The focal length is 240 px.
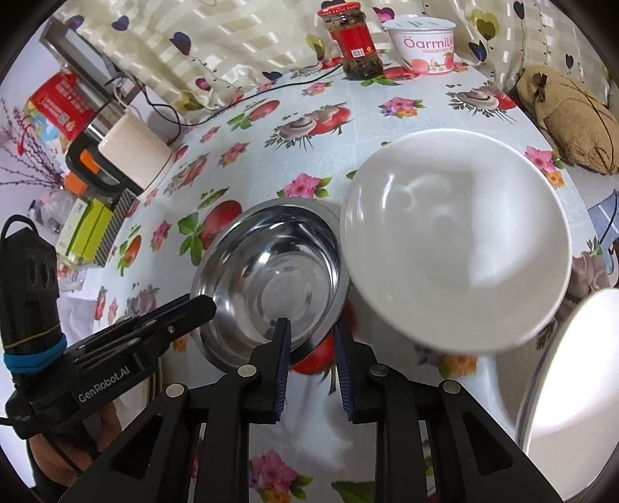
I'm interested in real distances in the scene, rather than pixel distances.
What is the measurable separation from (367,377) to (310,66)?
54.7 centimetres

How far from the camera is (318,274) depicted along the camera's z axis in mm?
166

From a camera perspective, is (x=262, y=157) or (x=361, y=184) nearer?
(x=361, y=184)

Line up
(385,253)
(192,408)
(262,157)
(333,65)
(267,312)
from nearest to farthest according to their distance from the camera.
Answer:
1. (192,408)
2. (385,253)
3. (267,312)
4. (262,157)
5. (333,65)

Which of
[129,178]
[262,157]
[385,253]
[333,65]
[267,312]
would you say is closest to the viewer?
[385,253]

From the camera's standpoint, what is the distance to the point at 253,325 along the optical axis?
0.173 metres

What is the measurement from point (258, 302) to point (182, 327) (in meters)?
0.064

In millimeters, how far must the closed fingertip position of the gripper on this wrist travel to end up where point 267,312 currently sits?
56

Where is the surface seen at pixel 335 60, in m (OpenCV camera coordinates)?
(0.054, -0.415, 0.355)

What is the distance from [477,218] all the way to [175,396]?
15.9 cm

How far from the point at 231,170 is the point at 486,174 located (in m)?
0.298

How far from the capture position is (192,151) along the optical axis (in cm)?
41.9

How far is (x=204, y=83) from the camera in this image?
418 mm

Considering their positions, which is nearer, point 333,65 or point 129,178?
point 333,65

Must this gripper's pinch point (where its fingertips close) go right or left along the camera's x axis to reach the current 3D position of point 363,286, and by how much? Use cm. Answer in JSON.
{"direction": "right", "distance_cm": 2.0}

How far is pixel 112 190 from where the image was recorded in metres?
0.343

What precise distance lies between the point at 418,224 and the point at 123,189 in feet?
1.751

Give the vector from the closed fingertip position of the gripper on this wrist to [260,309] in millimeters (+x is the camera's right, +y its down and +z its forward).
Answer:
(-38, -1, 48)

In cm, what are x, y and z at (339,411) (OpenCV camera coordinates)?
(2.0, 9.7, 13.3)

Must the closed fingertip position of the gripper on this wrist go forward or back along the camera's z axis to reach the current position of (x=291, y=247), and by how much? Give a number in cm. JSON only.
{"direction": "forward", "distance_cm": 5.2}

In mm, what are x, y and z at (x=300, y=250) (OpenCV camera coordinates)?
(-7, -10, 179)

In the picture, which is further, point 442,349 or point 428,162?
point 428,162

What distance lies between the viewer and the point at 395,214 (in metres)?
0.109

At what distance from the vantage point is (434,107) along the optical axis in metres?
0.205

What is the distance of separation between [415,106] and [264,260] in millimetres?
247

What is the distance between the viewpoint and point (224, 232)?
7.30 inches

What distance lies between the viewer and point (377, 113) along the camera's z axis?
235mm
